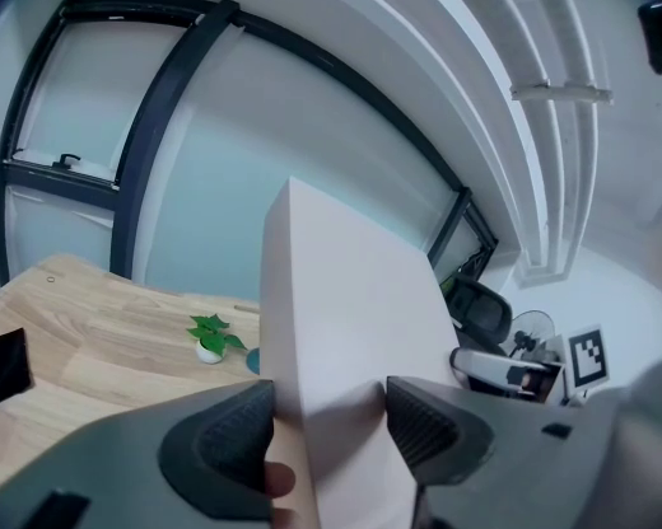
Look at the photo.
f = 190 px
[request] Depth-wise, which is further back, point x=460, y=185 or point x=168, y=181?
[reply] Out of point x=460, y=185 and point x=168, y=181, the one further from the camera is point x=460, y=185.
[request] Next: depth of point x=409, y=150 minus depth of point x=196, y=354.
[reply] The offset in depth of point x=409, y=150 relative to point x=196, y=354 is 656 mm.
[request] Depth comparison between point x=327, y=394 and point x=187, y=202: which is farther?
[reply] Of point x=327, y=394 and point x=187, y=202, the more distant from the viewpoint is point x=187, y=202.
